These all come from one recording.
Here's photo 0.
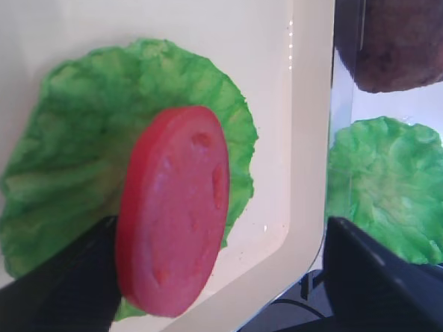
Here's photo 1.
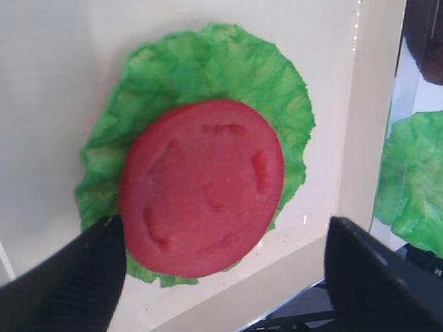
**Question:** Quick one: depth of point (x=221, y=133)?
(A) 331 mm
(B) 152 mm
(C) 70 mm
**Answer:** B

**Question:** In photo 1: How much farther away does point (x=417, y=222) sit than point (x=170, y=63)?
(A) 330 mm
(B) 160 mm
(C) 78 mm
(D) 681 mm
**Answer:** B

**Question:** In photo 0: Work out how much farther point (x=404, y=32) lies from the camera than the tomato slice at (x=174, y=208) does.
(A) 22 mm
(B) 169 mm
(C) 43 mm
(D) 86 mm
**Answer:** D

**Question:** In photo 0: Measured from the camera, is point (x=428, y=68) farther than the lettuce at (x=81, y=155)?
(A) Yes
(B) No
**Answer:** A

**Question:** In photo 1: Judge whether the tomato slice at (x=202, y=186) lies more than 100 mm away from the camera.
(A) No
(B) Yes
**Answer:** B

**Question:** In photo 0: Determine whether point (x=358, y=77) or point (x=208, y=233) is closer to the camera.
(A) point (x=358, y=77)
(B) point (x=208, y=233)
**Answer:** B

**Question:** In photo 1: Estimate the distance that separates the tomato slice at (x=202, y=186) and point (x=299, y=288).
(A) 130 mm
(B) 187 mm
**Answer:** A

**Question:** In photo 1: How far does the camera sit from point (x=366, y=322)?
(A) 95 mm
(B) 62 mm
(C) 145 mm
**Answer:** A

